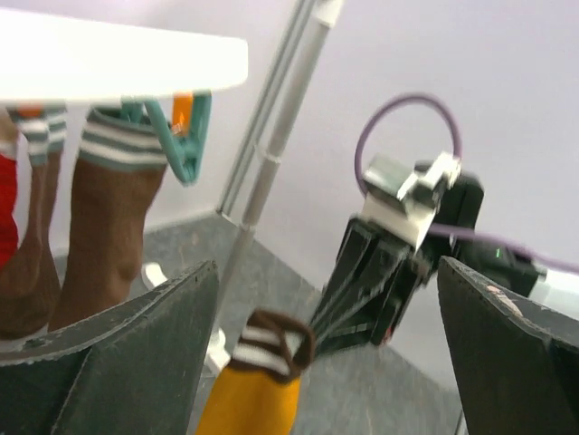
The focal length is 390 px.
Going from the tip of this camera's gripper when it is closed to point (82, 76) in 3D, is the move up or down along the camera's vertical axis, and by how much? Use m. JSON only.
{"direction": "up", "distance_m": 0.056}

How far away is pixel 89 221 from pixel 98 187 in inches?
1.48

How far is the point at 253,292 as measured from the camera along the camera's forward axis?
0.812m

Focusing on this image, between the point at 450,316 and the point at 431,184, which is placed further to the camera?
the point at 431,184

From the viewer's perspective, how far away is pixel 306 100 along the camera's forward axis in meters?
0.873

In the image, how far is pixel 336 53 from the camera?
2.676 feet

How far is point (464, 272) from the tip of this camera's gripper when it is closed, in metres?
0.051

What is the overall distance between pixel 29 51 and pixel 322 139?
2.604ft

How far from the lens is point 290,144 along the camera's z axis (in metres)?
0.915

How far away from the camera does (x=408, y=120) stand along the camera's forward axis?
75.9 centimetres

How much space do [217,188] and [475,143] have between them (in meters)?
0.601

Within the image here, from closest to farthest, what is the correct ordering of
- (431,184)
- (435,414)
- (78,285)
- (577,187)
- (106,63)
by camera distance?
(106,63), (431,184), (78,285), (577,187), (435,414)

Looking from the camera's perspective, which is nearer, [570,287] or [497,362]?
[497,362]

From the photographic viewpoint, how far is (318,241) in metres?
0.919

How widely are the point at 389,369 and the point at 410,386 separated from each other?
0.051 meters

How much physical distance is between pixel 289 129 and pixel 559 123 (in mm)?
497

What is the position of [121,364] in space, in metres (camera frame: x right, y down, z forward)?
(-0.034, 0.030, 0.083)

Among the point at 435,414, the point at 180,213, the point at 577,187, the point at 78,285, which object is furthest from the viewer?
the point at 180,213

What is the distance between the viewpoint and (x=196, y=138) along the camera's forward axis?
0.231 meters

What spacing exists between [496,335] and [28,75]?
12.7 cm

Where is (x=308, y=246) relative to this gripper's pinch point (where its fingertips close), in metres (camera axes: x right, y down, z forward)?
(0.034, 0.051, 0.787)

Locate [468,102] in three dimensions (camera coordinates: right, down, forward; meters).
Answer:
(0.332, -0.213, 0.694)

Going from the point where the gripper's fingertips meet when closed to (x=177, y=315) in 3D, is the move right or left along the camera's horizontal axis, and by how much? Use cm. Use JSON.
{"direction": "left", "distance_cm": 4.5}

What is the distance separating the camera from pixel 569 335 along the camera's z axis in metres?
0.071

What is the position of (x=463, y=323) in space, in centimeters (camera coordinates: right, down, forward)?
(5.2, 3.1, 11.1)

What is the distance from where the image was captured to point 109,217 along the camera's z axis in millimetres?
377

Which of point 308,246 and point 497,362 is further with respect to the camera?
point 308,246
